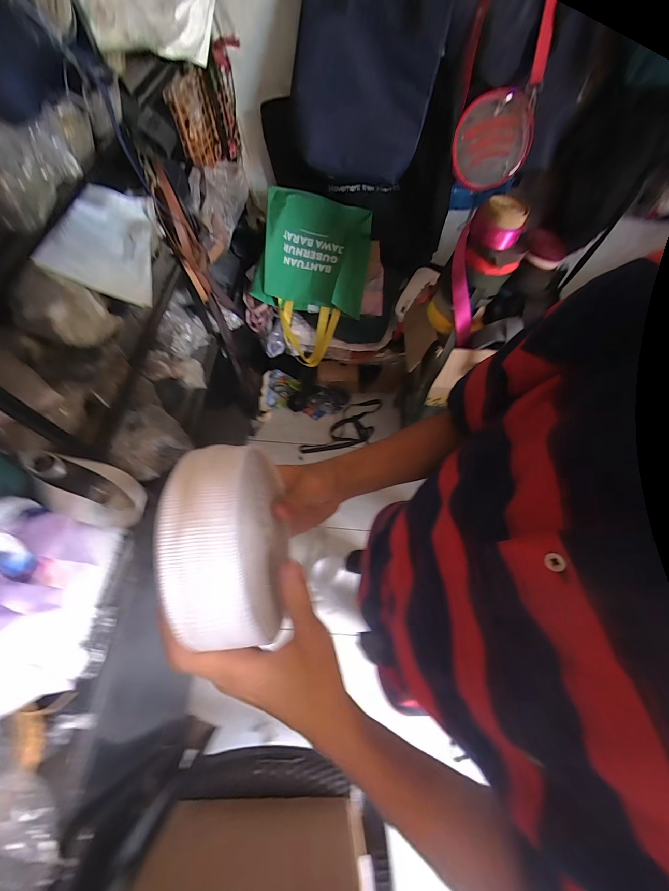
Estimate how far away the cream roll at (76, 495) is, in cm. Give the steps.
Endpoints: (22, 465), (147, 496)
True size: about 21.7 cm
Apparent size = sqrt((147 - 22)^2 + (496 - 465)^2) = 129 px
Focal length: about 330 px
Depth = focal length * true size / apparent size = 330 * 21.7 / 129 = 55.5 cm
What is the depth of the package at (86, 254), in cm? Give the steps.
Endpoints: (31, 258), (152, 298)
True size: about 23.6 cm
Apparent size = sqrt((152 - 31)^2 + (298 - 258)^2) = 127 px
Depth = focal length * true size / apparent size = 330 * 23.6 / 127 = 61.3 cm
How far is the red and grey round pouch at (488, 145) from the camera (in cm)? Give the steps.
Endpoints: (492, 89), (492, 190)
True size: about 28.8 cm
Apparent size = 190 - 89 = 101 px
Depth = focal length * true size / apparent size = 330 * 28.8 / 101 = 94.1 cm
